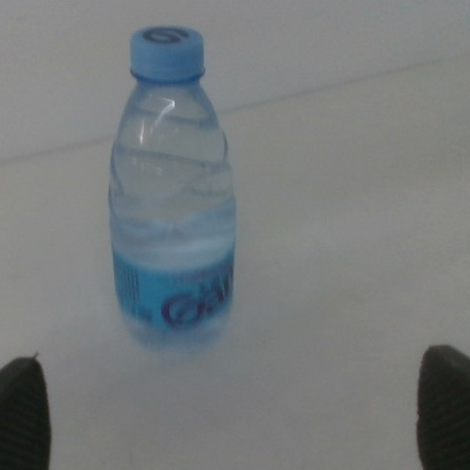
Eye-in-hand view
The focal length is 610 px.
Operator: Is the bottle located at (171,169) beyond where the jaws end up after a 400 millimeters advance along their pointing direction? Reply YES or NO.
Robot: NO
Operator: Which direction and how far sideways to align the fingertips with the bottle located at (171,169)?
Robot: Left: 22 millimeters
